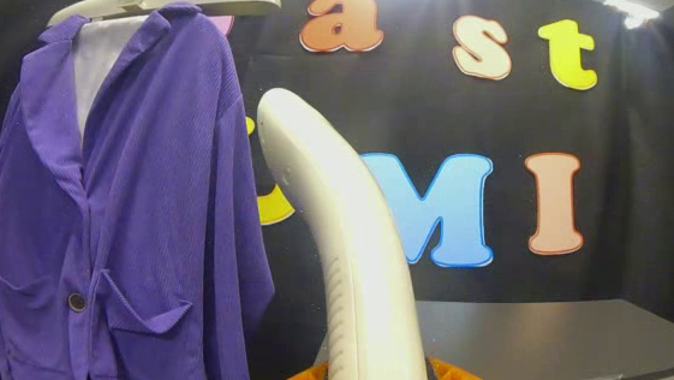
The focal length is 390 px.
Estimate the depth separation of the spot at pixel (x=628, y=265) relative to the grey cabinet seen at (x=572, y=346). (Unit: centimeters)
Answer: 45.7 cm.
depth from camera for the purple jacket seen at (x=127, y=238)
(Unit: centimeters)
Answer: 35.6 cm.
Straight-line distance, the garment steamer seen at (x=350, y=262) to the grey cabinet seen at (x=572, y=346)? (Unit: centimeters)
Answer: 41.9 cm.
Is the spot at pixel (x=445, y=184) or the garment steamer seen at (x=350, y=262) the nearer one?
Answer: The garment steamer seen at (x=350, y=262).
